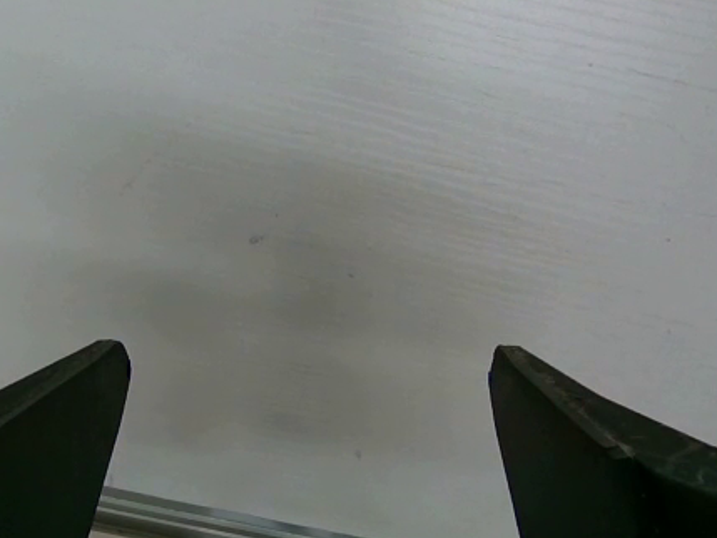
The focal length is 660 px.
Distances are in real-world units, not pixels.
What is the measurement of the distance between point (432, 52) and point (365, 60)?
22 millimetres

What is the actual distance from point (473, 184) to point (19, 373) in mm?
203

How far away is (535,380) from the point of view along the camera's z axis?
0.387ft

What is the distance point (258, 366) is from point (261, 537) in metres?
0.094

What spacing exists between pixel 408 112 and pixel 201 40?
74 mm

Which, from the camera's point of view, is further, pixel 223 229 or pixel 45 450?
pixel 223 229

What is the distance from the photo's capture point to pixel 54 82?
226 millimetres

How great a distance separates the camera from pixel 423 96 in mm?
227

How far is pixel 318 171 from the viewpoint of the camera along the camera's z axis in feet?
0.777

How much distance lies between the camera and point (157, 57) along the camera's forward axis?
0.731 ft

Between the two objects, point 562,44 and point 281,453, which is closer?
point 562,44

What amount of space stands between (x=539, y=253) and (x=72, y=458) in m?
0.181

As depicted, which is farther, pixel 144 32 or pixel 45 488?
pixel 144 32

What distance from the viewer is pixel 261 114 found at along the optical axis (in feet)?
0.753

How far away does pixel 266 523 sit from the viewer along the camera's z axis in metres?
0.301

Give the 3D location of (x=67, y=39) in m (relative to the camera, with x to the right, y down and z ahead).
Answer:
(-0.100, -0.079, 0.221)

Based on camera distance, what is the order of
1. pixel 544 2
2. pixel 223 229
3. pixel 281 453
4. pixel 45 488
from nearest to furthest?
pixel 45 488, pixel 544 2, pixel 223 229, pixel 281 453

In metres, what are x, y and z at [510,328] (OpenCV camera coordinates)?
(0.059, 0.023, 0.259)

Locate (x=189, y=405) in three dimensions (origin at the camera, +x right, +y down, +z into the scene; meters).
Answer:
(-0.072, 0.058, 0.275)

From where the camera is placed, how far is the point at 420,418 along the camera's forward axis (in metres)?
0.275

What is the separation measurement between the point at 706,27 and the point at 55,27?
21.5cm

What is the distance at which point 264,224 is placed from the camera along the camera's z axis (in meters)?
0.245

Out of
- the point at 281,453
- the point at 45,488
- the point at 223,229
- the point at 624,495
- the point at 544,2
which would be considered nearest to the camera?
the point at 624,495
